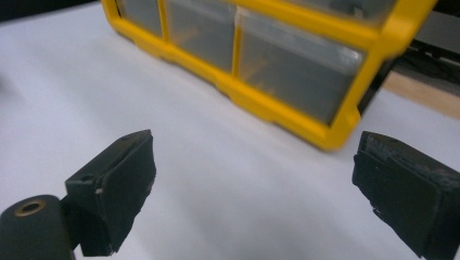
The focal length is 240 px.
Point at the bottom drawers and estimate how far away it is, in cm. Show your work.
Location: (295, 67)
Edges: (241, 44), (346, 89)
Apparent size = √((346 - 241)² + (89 - 44)²) = 114 px
Real size ≈ 10.9 cm
Depth = focal length × real size / apparent size = 240 × 10.9 / 114 = 22.9 cm
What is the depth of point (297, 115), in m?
0.236
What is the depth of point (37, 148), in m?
0.226
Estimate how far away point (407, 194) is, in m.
0.068
